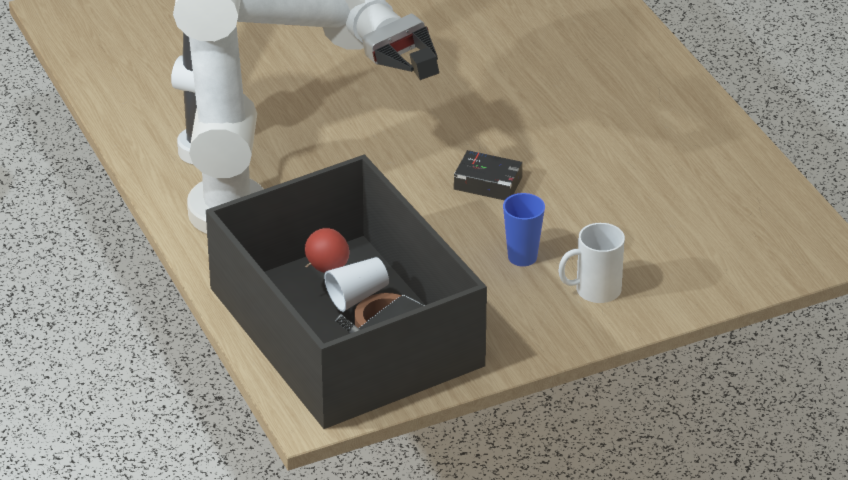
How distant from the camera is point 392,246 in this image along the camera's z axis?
4711mm

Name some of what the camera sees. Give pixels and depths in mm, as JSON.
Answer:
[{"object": "cube", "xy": [424, 63], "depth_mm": 4621}, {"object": "cup", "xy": [523, 227], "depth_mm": 4685}]

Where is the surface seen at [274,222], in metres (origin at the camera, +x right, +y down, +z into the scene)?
(-0.251, -0.029, 4.681)

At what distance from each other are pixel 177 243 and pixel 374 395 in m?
0.543

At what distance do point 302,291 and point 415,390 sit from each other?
31.5 centimetres

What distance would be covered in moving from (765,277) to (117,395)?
1.398 metres

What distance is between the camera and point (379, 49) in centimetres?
467.9

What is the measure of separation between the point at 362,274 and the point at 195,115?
44.2cm

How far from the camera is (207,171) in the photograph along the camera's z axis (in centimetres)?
473.2

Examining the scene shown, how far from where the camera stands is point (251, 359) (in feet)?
14.981

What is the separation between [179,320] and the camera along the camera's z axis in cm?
561.9

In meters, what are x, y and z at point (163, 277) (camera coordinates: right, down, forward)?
(-0.534, 0.077, 5.723)

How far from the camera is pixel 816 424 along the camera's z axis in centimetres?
538.3

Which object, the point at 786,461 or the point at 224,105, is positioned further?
the point at 786,461

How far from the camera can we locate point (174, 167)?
4962 millimetres

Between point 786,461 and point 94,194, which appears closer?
point 786,461

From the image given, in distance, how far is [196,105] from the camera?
490.0 centimetres
